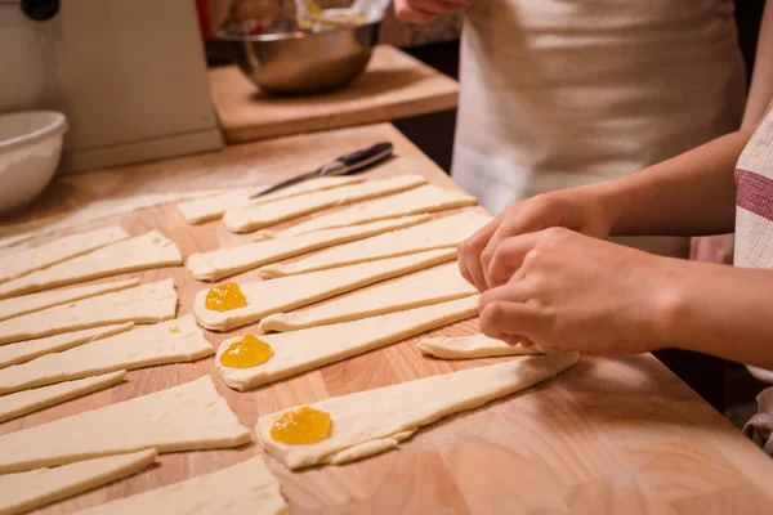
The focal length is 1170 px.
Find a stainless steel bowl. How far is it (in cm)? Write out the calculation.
Pixel: (302, 57)
Opposite edges: (232, 58), (371, 53)
Size in the image = √((371 − 232)² + (58 − 53)²) = 139 px
Physical size ≈ 16.9 cm
Depth = focal length × physical size ÷ size in the image = 1170 × 16.9 ÷ 139 = 142.3 cm
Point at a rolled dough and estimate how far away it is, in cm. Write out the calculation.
Pixel: (407, 410)
Opposite edges: (268, 451), (577, 355)
Size in the image = √((577 − 268)² + (451 − 355)²) = 324 px
Physical size ≈ 24.1 cm
Depth = focal length × physical size ÷ size in the image = 1170 × 24.1 ÷ 324 = 87.0 cm
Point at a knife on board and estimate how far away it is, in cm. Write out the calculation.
Pixel: (340, 166)
Opposite edges: (250, 197), (393, 147)
Size in the image = √((393 − 250)² + (197 − 147)²) = 151 px
Physical size ≈ 15.8 cm
Depth = focal length × physical size ÷ size in the image = 1170 × 15.8 ÷ 151 = 122.4 cm
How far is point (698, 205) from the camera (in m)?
0.962
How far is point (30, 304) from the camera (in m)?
1.037
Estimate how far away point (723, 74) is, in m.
1.163
